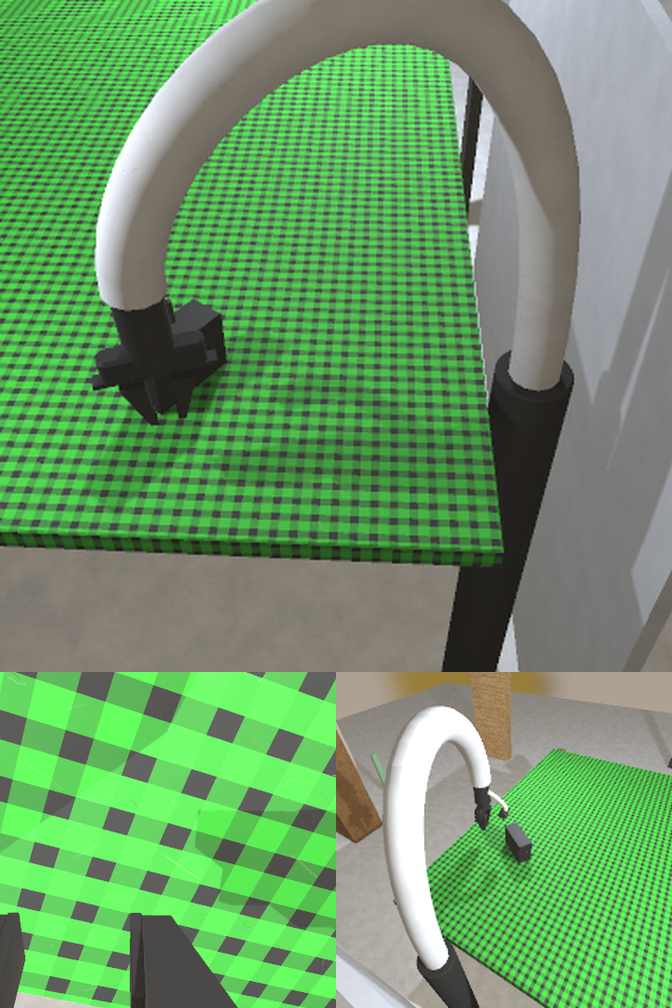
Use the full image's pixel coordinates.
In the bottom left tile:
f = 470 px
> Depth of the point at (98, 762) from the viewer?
The distance from the camera to the point at (98, 762) is 13.9 centimetres.
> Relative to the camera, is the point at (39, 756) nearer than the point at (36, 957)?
yep
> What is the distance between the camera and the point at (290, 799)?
Measured from the camera, the point at (290, 799) is 15.4 centimetres away.
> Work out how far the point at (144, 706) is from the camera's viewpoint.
Measured from the camera, the point at (144, 706) is 13.2 centimetres away.
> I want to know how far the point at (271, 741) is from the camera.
The point at (271, 741) lies at roughly 14.3 centimetres from the camera.
